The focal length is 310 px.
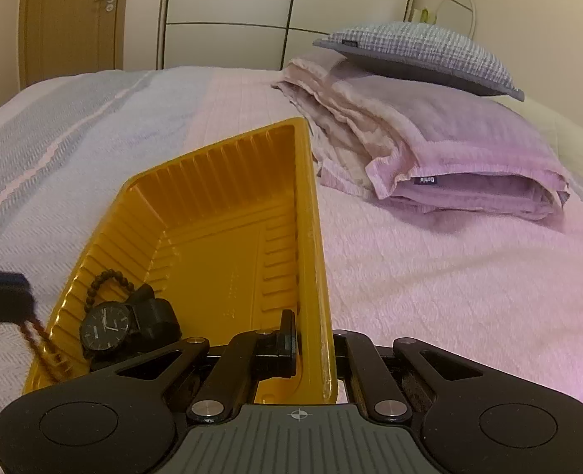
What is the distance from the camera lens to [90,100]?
0.68 metres

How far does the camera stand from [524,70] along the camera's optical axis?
1051mm

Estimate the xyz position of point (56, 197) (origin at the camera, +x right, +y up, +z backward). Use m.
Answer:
(-0.303, 0.052, -0.315)

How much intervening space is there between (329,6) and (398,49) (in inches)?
69.75

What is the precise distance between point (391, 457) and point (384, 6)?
256.3 centimetres

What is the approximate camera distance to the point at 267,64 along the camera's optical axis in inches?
77.52

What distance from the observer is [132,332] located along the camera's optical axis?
0.579 feet

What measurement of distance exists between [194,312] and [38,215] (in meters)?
0.26

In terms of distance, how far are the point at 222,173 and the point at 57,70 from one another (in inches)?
90.90

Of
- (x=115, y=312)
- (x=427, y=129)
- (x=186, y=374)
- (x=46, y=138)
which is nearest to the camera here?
(x=186, y=374)

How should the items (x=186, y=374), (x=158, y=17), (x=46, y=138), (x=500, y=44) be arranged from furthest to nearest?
(x=158, y=17), (x=500, y=44), (x=46, y=138), (x=186, y=374)

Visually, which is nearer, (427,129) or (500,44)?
(427,129)

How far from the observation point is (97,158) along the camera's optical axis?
42.4 cm

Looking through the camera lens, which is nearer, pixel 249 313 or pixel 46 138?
pixel 249 313

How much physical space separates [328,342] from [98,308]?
167 mm

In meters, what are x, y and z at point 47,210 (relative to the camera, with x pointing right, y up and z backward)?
(-0.297, 0.033, -0.291)

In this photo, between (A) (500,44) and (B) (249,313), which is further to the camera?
(A) (500,44)

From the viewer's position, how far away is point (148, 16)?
4.973 ft

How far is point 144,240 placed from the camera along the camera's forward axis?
279 mm

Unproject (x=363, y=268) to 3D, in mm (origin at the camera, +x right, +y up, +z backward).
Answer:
(74, -32, -313)

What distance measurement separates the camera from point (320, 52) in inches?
29.25

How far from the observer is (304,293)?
11.7cm
